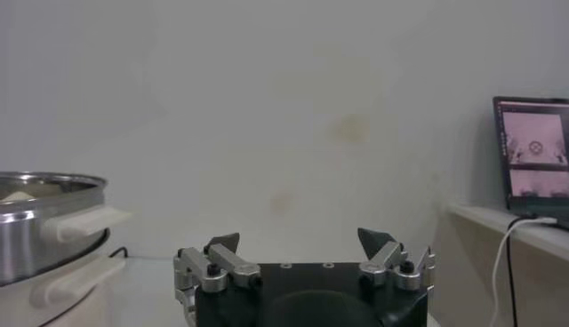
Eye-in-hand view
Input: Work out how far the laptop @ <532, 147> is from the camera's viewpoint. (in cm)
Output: 65.0
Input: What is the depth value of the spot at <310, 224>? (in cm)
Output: 69.1
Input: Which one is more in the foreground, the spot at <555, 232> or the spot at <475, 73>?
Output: spot at <555, 232>
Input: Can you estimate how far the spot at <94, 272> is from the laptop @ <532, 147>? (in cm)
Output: 84.8
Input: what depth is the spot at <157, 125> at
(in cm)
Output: 66.9
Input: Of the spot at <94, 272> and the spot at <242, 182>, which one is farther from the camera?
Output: spot at <242, 182>
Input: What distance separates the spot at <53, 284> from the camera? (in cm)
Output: 28.0
